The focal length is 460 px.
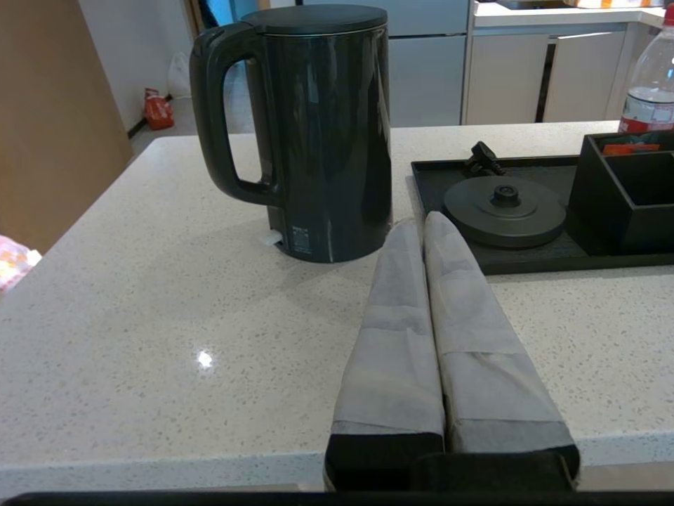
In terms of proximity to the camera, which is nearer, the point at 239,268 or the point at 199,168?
the point at 239,268

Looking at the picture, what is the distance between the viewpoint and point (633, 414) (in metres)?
0.308

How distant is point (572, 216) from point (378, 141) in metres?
0.256

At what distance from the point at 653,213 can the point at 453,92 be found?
5.184 feet

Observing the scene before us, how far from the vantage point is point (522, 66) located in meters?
1.837

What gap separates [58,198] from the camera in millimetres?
2177

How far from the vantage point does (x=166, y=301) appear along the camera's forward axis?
1.484 ft

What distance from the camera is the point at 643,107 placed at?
1.606 ft

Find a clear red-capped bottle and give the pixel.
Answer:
(659, 70)

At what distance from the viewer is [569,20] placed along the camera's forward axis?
1.731 m

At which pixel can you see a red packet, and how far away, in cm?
(631, 148), 47.1 cm

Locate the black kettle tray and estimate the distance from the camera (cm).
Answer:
(434, 176), 62.4 cm

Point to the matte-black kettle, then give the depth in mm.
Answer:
(322, 133), 407 mm

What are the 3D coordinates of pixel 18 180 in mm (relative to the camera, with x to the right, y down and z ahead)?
(-1263, -289, 1941)

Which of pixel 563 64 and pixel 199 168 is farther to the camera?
pixel 563 64

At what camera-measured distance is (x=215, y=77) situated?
1.194 feet

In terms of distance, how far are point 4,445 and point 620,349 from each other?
47.4 cm

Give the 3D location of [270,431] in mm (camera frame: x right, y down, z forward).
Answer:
(-46, 127, 326)

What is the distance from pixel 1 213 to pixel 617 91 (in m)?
2.529

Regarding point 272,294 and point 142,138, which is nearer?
point 272,294

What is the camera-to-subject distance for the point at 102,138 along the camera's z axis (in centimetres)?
263.0
